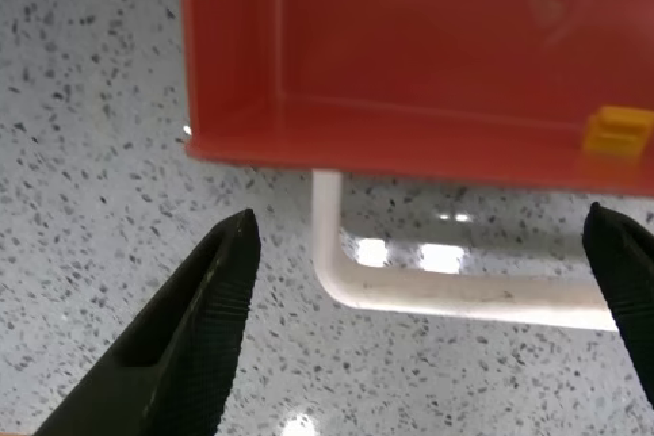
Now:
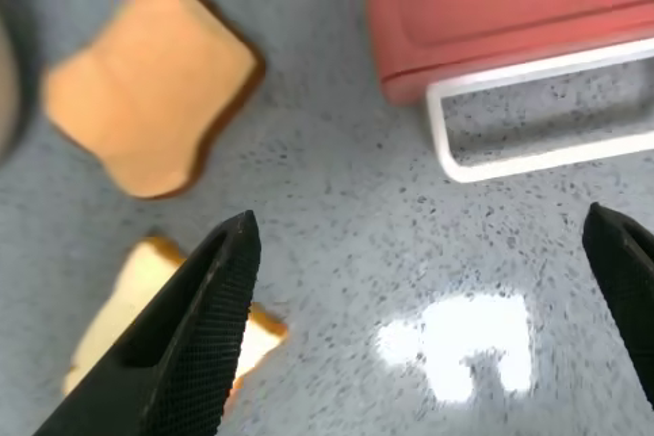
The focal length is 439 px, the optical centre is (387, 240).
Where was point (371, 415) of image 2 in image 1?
[123, 165]
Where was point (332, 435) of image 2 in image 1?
[39, 187]
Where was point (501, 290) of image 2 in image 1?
out of view
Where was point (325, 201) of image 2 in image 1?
out of view
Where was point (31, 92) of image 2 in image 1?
out of view
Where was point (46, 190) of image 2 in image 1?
out of view
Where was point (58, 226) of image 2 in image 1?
out of view
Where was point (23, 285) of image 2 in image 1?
out of view
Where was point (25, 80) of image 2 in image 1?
out of view
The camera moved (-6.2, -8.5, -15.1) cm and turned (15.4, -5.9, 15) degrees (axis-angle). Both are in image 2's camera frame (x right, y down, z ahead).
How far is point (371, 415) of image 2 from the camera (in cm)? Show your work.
Same point in image 1: (123, 165)
Lens distortion: small
Corrected for the turn = (123, 165) rotated by (-15.4, 5.9, -15) degrees = (184, 346)
Disparity in x = 184 - 371 = -187 px
Pixels from centre = 184 - 387 = -203 px
Depth = (focal length * move right - pixels from centre * move ahead) / disparity = (439 * (-6.2) - (-203) * (-15.1)) / (-187) = (-2721.8 - 3065.3) / (-187) = -5787.1 / (-187) = 30.9 cm
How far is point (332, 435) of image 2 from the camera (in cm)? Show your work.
Same point in image 1: (39, 187)
Lens distortion: small
Corrected for the turn = (39, 187) rotated by (-15.4, 5.9, -15) degrees = (111, 387)
Disparity in x = 111 - 332 = -221 px
Pixels from centre = 111 - 387 = -276 px
Depth = (focal length * move right - pixels from centre * move ahead) / disparity = (439 * (-6.2) - (-276) * (-15.1)) / (-221) = (-2721.8 - 4167.6) / (-221) = -6889.4 / (-221) = 31.2 cm
